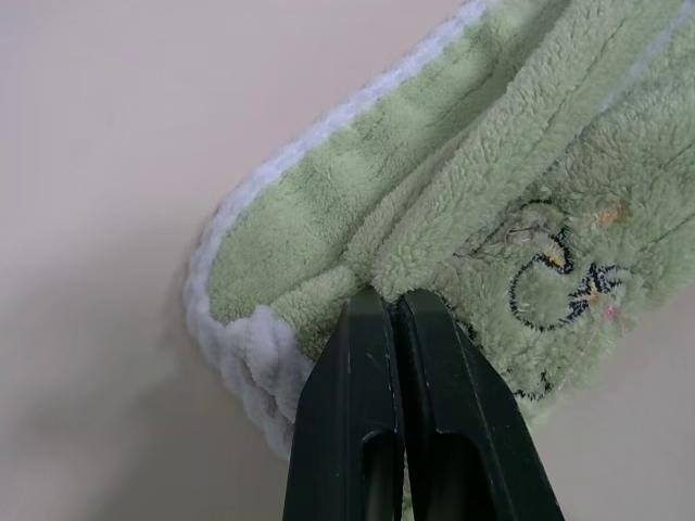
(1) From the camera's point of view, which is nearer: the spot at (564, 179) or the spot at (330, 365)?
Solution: The spot at (330, 365).
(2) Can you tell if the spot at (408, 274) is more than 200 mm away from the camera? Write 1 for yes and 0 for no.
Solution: 0
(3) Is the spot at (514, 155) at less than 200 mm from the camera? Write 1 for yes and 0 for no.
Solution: 1
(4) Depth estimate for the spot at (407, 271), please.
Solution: 92 mm.
